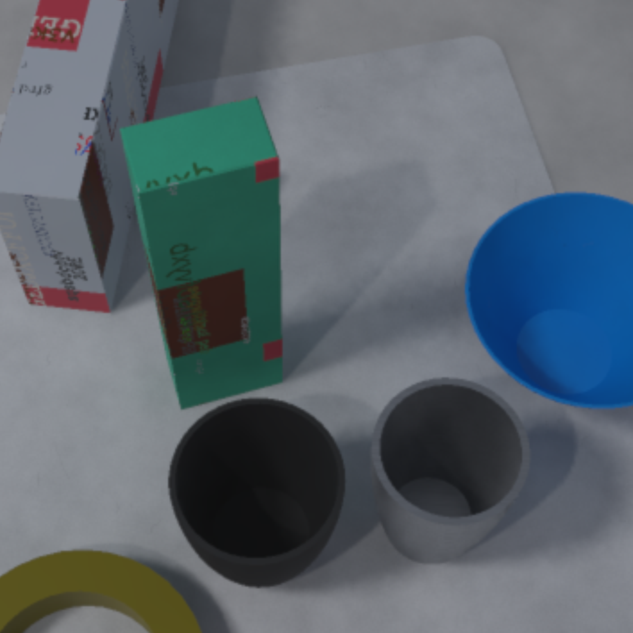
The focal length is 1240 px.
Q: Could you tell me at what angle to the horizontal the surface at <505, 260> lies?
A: 62°
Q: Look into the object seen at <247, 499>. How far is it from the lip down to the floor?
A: 0.070 meters
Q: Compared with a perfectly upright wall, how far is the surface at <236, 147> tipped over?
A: 90°
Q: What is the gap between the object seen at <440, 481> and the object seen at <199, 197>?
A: 0.064 meters
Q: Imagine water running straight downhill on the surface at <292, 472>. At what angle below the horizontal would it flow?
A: 77°
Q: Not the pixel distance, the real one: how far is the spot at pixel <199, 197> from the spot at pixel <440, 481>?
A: 0.203 meters
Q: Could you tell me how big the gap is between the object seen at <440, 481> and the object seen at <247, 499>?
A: 0.011 meters
